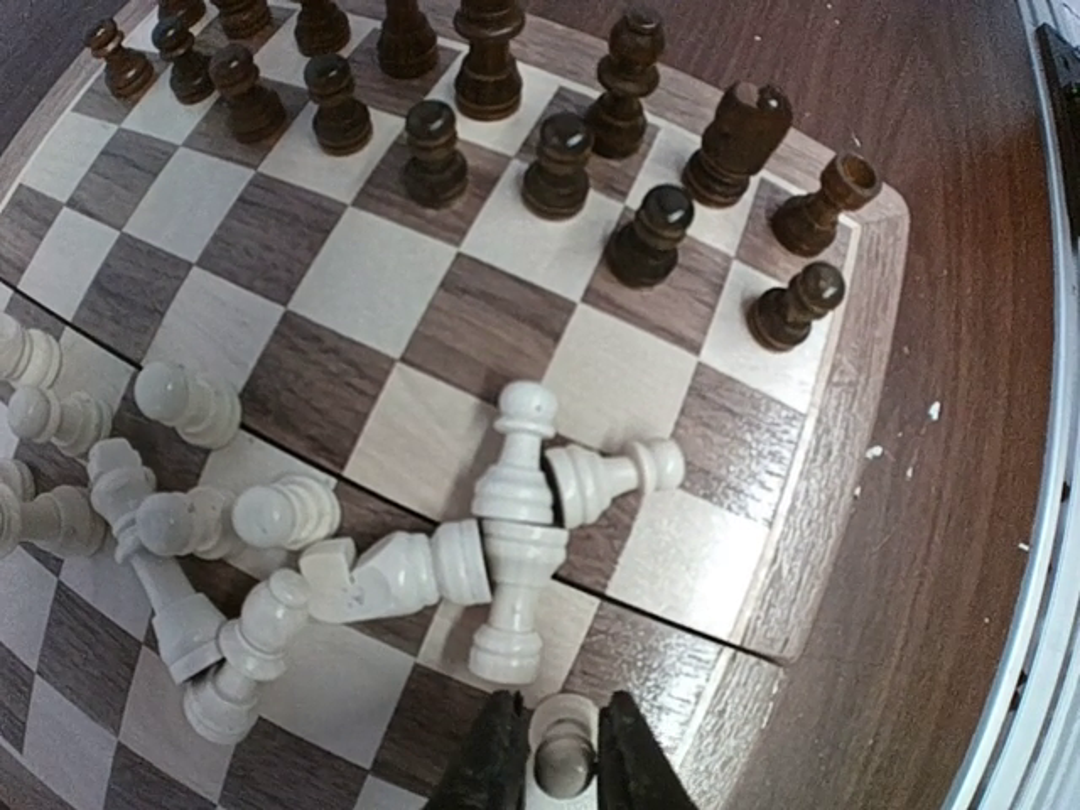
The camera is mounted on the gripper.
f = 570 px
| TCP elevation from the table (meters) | 0.045 |
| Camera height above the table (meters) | 0.145 |
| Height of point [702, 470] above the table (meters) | 0.026 |
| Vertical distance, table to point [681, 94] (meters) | 0.025 |
